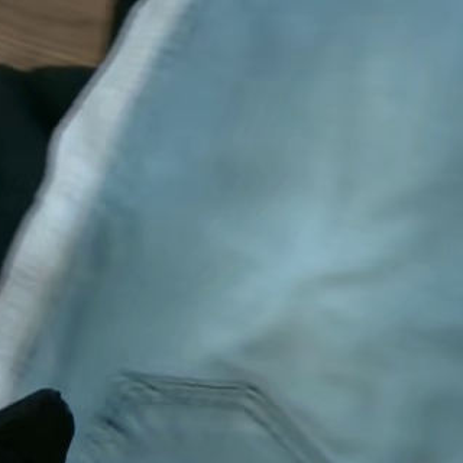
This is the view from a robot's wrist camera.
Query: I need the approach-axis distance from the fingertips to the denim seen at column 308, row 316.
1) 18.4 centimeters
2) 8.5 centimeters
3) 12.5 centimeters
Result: 3) 12.5 centimeters
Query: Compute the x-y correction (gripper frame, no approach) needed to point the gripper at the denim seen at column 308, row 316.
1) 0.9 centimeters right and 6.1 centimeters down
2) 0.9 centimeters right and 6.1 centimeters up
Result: 1) 0.9 centimeters right and 6.1 centimeters down
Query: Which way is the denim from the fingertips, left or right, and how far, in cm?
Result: 0.9 centimeters right
